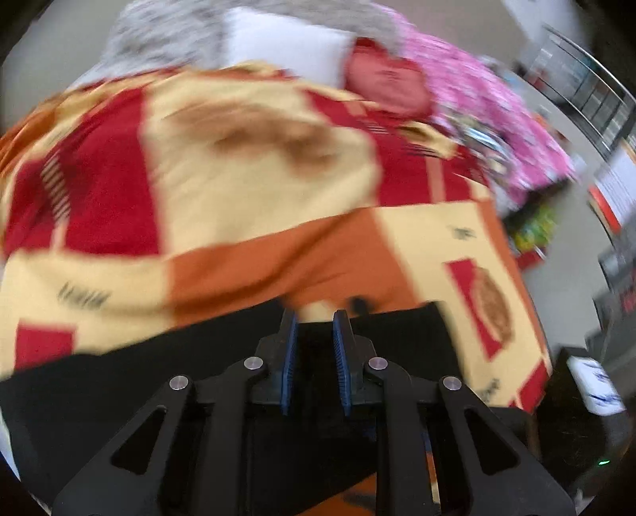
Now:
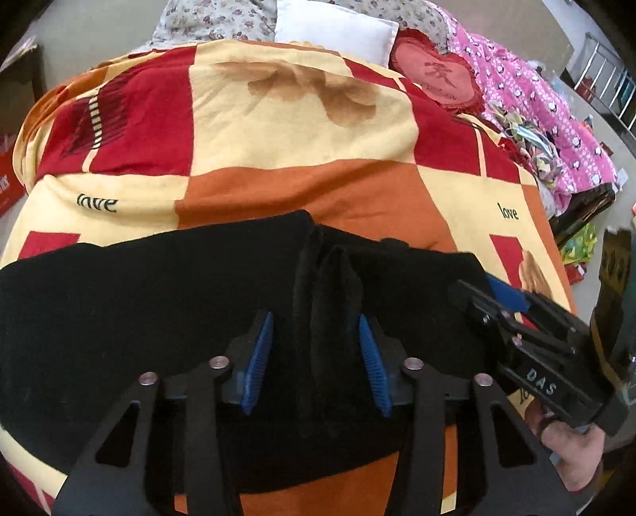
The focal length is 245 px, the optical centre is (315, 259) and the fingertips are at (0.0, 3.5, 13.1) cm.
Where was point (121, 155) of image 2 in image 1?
[91, 234]
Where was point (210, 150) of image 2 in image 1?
[181, 226]
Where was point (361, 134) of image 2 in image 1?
[323, 188]
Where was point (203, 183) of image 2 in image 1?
[182, 266]
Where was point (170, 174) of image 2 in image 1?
[147, 257]
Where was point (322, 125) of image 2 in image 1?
[285, 184]
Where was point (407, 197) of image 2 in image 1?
[369, 247]
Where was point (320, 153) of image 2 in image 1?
[287, 216]
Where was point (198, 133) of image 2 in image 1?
[167, 207]
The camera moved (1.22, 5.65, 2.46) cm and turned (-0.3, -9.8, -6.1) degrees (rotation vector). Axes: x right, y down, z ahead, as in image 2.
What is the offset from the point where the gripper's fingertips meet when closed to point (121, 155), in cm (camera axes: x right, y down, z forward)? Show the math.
Same point in image 1: (91, 234)
Lens distortion: too large to triangulate
Depth ≈ 16.7 cm
Right of the camera ≈ -18.9 cm
Down from the camera ≈ -10.1 cm
From the fingertips = (right, down, depth) − fingertips = (-18.9, -10.1, 16.7) − (0.0, 3.5, 13.1) = (-18.9, -13.6, 3.6) cm
Would the fingertips close on that exact spot? no
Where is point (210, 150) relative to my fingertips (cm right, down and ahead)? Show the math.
Same point in image 1: (181, 226)
Lens distortion: too large to triangulate
Depth ≈ 19.2 cm
Right of the camera ≈ -9.5 cm
Down from the camera ≈ -9.9 cm
From the fingertips = (right, down, depth) − fingertips = (-9.5, -9.9, 19.2) − (0.0, 3.5, 13.1) = (-9.5, -13.4, 6.1) cm
Would the fingertips close on that exact spot? no
